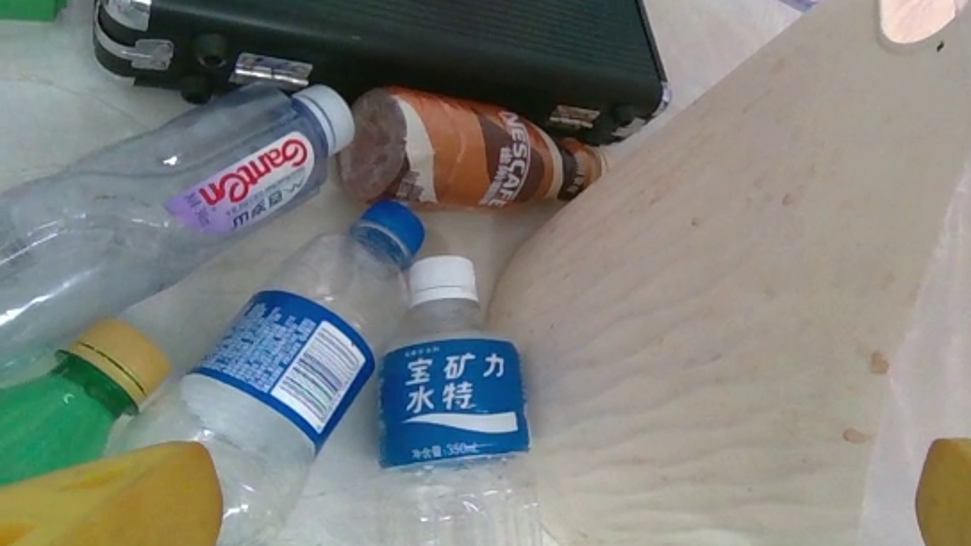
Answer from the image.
Query: If the green bottle seen at (58, 418) had to be moved to sit on the centre marker, should it go right or left? Format: JSON
Result: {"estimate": "right"}
Query: In the image, which direction should the white cap seen at (323, 100) be nudged to increase its distance from the green bottle seen at (58, 418), left or right? Format: JSON
Result: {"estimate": "right"}
Query: Which statement about distance from the camera is false: the green bottle seen at (58, 418) is nearer or the white cap seen at (323, 100) is nearer? Format: JSON
Result: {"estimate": "the white cap is nearer"}
Query: Were the two exactly the same model, which would appear bigger in this gripper's view, the white cap seen at (323, 100) or the green bottle seen at (58, 418)? Format: JSON
Result: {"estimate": "the green bottle"}
